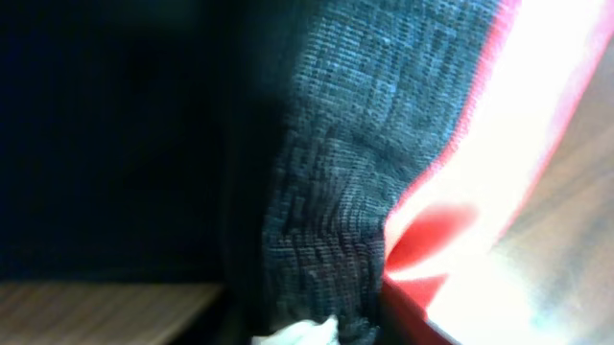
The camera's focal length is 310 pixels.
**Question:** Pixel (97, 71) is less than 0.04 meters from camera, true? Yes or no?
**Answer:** No.

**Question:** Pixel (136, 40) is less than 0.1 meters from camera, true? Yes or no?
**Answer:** Yes.

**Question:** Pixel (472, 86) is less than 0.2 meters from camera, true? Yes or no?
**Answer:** Yes.

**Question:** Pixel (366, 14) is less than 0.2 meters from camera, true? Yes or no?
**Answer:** Yes.

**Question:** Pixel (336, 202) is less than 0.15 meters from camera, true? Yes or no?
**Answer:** Yes.

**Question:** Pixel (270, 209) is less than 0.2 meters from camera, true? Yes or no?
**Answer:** Yes.

